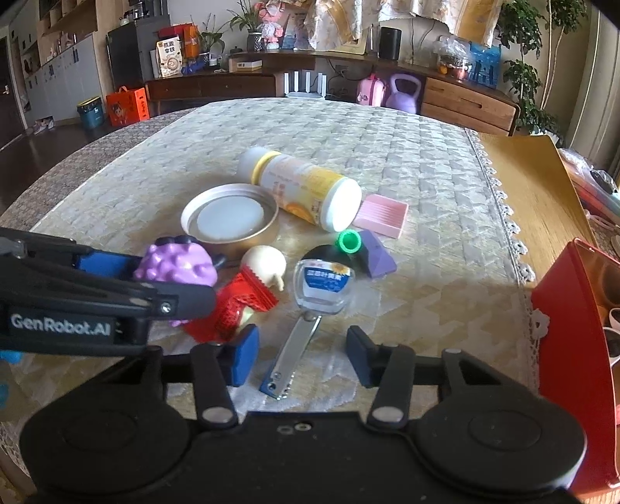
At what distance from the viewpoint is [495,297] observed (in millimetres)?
190

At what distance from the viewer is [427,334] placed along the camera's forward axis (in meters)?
0.169

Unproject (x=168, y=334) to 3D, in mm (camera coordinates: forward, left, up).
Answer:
(165, 86, -44)

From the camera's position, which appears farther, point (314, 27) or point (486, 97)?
point (314, 27)

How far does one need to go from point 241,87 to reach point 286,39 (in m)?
0.461

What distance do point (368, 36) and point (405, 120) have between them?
4.491ft

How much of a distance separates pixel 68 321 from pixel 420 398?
16.7 cm

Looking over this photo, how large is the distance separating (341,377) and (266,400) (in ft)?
0.141

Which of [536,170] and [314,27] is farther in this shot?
[314,27]

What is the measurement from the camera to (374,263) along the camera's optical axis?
19.5cm

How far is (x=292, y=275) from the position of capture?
0.201m

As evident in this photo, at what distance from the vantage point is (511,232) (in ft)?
0.811

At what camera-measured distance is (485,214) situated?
26.6 cm

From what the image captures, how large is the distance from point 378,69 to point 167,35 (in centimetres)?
165.9

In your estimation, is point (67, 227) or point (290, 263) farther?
point (67, 227)

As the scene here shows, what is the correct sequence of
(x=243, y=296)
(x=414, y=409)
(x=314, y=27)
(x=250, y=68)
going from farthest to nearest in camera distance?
1. (x=250, y=68)
2. (x=314, y=27)
3. (x=243, y=296)
4. (x=414, y=409)

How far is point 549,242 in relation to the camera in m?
0.241

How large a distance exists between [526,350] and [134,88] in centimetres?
267.6

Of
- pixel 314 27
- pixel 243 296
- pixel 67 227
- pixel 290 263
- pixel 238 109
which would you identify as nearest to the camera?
pixel 243 296

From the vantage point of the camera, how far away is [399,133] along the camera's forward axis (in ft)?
1.311

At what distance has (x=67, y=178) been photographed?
0.335 m

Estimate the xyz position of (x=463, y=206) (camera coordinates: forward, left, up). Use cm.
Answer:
(27.3, -17.1, 6.3)

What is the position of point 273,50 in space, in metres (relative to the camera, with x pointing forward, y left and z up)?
(1.433, 0.189, 1.330)
